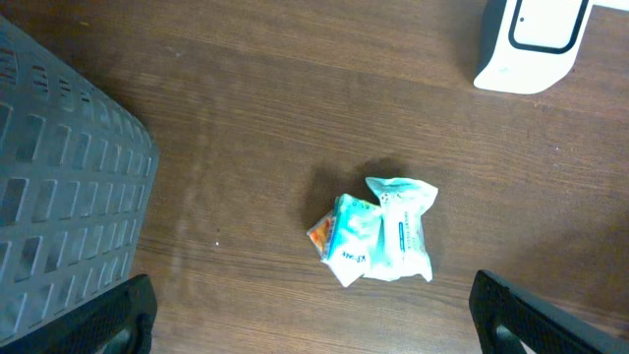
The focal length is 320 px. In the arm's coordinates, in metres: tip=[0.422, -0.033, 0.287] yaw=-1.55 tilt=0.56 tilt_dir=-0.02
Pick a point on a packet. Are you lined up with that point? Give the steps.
Packet: pixel (400, 260)
Going straight down, the gripper lands at: (308, 232)
Gap right in the picture ~ 0.099 m
Gap up in the picture ~ -0.028 m
Picture right, in the arm's axes = (cos(yaw), sin(yaw)) = (cos(-1.55), sin(-1.55)) = (0.021, -1.000)
Picture up, in the arm's axes = (-sin(yaw), cos(yaw)) = (1.000, 0.021)
Move = gap right * picture right + gap up * picture up = 0.099 * (0.021, -1.000) + (-0.028) * (1.000, 0.021) = (-0.026, -0.100) m
Target = tip + move = (0.422, -0.033) + (-0.026, -0.100) = (0.396, -0.133) m
Length of the move = sqrt((-0.026)**2 + (-0.100)**2) = 0.103 m
Lined up (within 0.02 m)? 0.103 >= 0.02, so no
